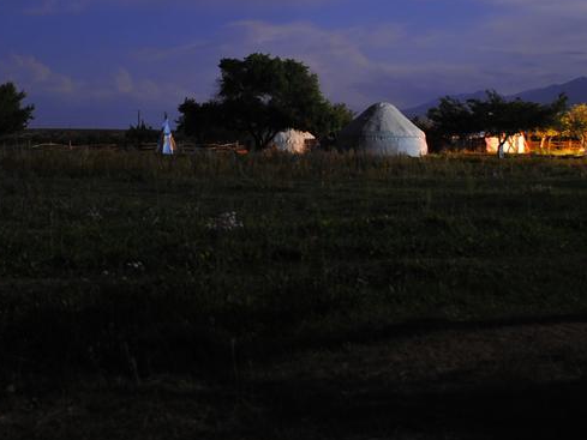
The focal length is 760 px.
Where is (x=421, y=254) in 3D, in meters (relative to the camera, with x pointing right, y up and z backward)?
(1.44, -0.38, -8.68)

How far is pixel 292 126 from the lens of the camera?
45900mm

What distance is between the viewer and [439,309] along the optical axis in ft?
21.2

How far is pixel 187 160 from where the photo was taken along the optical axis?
1901cm

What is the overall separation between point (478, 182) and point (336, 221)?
8.15 meters

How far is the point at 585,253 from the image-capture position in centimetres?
898

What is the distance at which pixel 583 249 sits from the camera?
9257 mm

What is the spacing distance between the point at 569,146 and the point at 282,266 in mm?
41345

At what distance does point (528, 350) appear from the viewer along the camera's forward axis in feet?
17.6

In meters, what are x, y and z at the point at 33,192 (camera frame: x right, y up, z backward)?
(-4.46, 0.47, -12.73)

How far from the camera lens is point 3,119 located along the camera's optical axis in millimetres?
53590

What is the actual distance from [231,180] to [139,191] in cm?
248

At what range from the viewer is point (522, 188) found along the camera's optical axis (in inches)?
617

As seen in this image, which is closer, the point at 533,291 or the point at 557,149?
the point at 533,291

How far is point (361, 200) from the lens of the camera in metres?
13.1

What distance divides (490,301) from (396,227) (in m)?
3.21

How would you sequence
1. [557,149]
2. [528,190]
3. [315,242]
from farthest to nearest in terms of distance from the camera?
[557,149], [528,190], [315,242]

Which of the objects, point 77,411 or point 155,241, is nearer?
point 77,411

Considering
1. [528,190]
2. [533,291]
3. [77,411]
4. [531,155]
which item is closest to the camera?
[77,411]

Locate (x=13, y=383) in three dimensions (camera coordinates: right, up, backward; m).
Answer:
(-1.72, -1.00, -4.66)

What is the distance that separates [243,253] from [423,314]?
2403 millimetres

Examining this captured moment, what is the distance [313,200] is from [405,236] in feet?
12.1

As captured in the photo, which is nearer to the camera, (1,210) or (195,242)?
(195,242)
